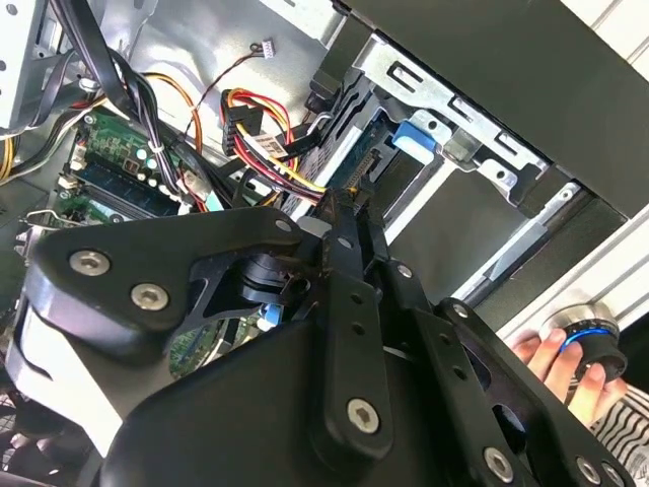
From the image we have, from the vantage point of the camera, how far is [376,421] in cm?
6.4

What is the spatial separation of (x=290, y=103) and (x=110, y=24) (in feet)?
0.410

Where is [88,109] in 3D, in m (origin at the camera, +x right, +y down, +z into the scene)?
(-0.161, -0.091, 0.274)

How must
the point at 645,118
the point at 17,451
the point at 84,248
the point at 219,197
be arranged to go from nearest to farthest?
the point at 84,248, the point at 645,118, the point at 219,197, the point at 17,451

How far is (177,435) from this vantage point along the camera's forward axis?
0.180ft

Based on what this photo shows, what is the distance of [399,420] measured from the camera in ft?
0.242

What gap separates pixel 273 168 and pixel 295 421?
0.120m

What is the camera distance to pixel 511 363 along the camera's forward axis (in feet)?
0.341

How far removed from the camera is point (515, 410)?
9.5 cm

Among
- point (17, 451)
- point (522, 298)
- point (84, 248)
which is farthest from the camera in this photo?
point (17, 451)

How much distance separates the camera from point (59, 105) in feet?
0.793

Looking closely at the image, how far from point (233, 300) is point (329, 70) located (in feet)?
0.262

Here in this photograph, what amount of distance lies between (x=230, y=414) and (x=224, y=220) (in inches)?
2.07

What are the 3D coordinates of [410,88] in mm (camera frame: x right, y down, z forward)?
(29, -51, 134)

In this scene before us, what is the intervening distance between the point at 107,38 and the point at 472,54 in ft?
0.668

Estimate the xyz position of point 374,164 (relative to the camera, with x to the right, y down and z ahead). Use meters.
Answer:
(0.021, -0.031, 0.164)

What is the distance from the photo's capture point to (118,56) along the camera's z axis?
0.202 meters

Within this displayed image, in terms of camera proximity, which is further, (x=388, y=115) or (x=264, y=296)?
(x=388, y=115)

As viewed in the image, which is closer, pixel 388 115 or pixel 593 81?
pixel 593 81

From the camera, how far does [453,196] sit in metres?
0.266

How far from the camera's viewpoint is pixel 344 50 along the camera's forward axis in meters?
0.129
